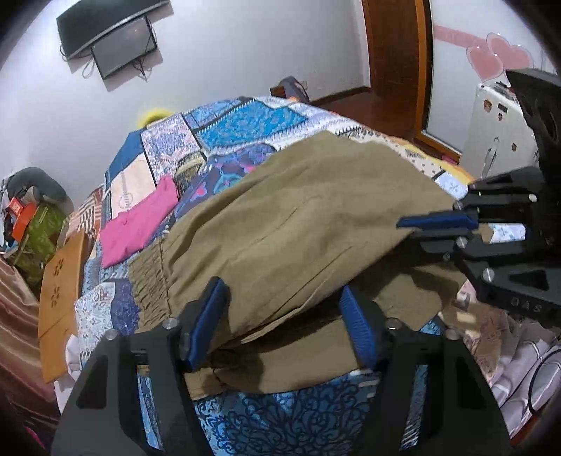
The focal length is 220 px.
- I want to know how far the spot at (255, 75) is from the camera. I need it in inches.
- Maybe 52.2 in.
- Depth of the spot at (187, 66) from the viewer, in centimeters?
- Its depth is about 102.6 cm.
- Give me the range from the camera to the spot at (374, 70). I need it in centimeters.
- That's 163.9 cm.
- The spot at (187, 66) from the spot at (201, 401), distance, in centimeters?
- roughly 160.2 cm
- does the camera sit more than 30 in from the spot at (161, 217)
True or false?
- False
